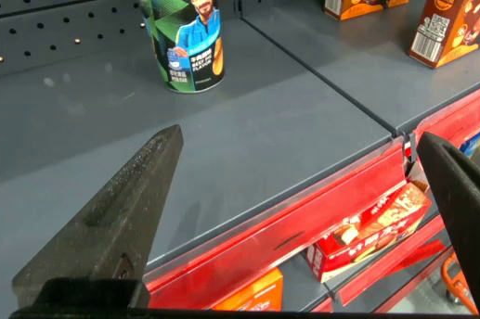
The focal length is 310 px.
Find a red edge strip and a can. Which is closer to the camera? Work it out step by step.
Red edge strip: at (383, 264), depth ≈ 63.1 cm
Can: at (184, 20), depth ≈ 25.3 cm
Depths: 25.3 < 63.1
Answer: can
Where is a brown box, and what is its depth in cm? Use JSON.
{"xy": [353, 0], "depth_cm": 40.6}
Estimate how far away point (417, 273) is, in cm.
98.5
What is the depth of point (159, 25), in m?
0.261
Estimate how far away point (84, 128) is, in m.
0.273
